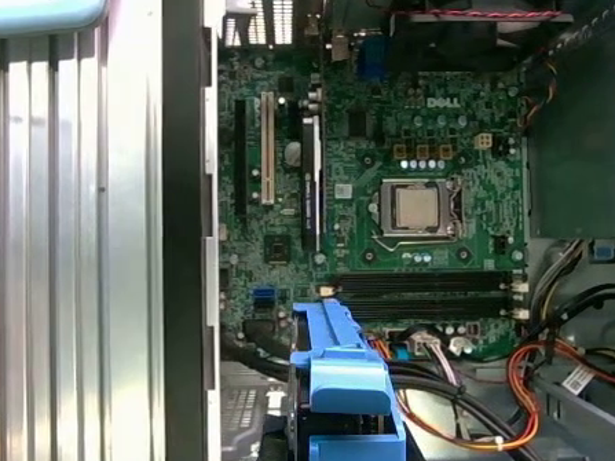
The camera is separated from the spot at (556, 291) by 17.1 inches.
Measured from the camera, the spot at (6, 37) is 16.4 inches away.
Out of the spot at (154, 313) and the spot at (218, 452), closest to the camera is the spot at (218, 452).
In camera coordinates, the spot at (72, 280) has a depth of 17.2 inches.
The straight-line distance between the spot at (19, 127) and the spot at (218, 452) is 12.4 inches.
In camera coordinates, the spot at (571, 365) has a depth of 15.7 inches.
The spot at (19, 127) has a depth from the camera of 17.1 inches.
